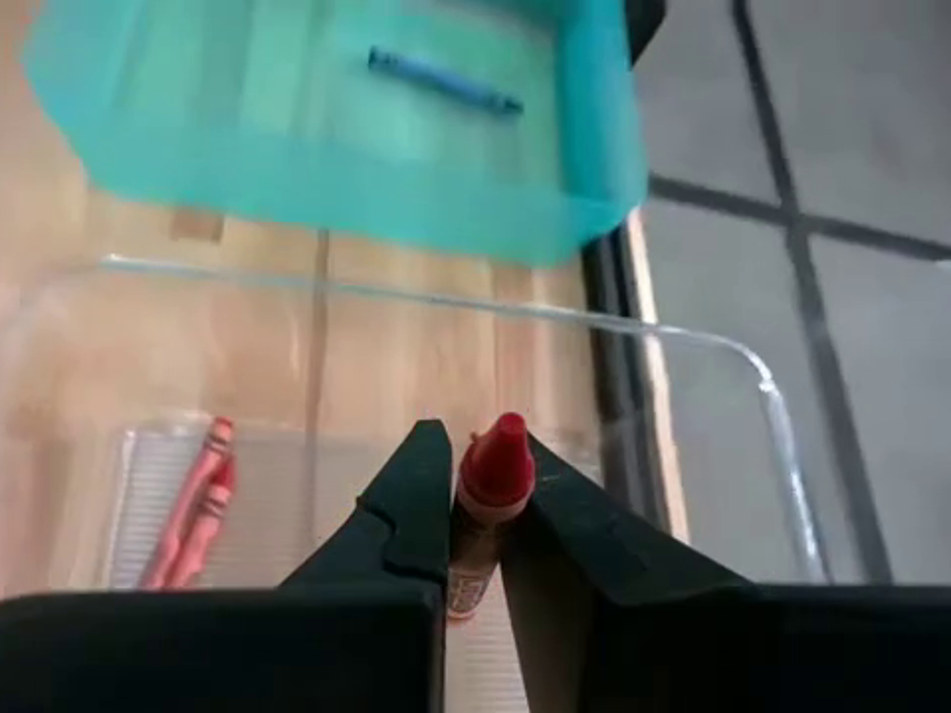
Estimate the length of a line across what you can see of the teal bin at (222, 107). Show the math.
Physical size ~ 24.8 cm
Edges: (64, 132), (640, 132)
Size in pixels = 640 - 64 = 576 px
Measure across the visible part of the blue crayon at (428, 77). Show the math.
Physical size ~ 9.2 cm
Edges: (368, 56), (522, 110)
Size in pixels = sqrt((522 - 368)**2 + (110 - 56)**2) = 163 px
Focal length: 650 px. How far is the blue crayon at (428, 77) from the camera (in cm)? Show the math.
Depth = focal length * physical size / size in pixels = 650 * 9.2 / 163 = 36.7 cm
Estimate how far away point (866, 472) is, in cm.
144.1
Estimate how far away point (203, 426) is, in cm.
26.2
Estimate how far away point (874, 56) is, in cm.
213.6
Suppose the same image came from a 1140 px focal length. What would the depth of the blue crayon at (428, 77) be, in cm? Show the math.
Depth = focal length * physical size / size in pixels = 1140 * 9.2 / 163 = 64.3 cm
